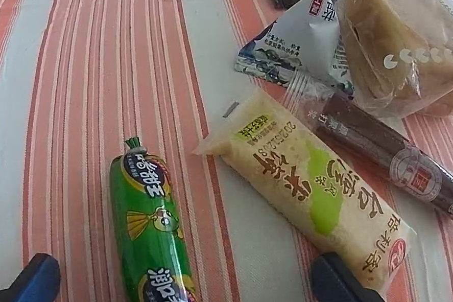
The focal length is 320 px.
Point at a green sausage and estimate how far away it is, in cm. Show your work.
Location: (162, 292)
Edge pixels: (126, 293), (193, 278)
Apparent size = sqrt((193 - 126)^2 + (293 - 278)^2) = 69 px
True size ≈ 2.1 cm
Distance = focal length * true size / apparent size = 320 * 2.1 / 69 = 9.7 cm
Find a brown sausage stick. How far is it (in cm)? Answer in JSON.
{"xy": [399, 163], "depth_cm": 11.6}
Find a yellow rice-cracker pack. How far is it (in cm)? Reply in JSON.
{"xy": [312, 194], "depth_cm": 10.7}
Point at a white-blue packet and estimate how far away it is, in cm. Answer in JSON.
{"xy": [292, 41], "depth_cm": 12.7}
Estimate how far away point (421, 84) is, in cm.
11.2
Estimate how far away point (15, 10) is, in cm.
17.8
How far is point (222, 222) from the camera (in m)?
0.121
